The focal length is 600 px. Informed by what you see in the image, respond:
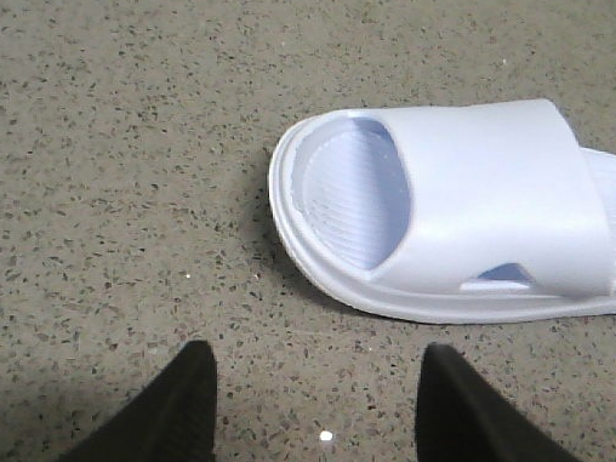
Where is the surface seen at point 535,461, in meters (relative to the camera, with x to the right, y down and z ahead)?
(0.029, 0.029, 0.077)

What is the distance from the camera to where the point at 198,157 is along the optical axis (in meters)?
0.249

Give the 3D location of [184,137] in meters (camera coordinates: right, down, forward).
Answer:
(-0.052, -0.039, 0.252)

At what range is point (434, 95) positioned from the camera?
1.067ft

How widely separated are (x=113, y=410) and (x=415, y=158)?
0.136m

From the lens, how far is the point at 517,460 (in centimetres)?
7.7

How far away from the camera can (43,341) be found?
0.193 meters

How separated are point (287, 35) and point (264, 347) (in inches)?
6.66

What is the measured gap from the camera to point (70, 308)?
20.1 centimetres

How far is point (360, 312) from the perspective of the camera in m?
0.238

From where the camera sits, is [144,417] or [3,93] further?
[3,93]

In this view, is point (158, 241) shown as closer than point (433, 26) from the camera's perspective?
Yes

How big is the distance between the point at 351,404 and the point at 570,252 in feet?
0.324

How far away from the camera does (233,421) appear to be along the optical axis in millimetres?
201

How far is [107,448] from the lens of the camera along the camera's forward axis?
7.6 cm

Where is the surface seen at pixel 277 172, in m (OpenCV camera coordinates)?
(-0.011, -0.022, 0.221)

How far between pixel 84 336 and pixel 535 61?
317mm

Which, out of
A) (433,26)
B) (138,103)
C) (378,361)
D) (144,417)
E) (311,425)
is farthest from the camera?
(433,26)

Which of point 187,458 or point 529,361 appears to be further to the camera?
point 529,361

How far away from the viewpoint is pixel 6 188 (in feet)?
0.703

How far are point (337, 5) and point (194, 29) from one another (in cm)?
9.2

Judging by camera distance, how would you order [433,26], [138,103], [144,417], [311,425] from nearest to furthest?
[144,417], [311,425], [138,103], [433,26]

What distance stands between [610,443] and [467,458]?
0.198 meters
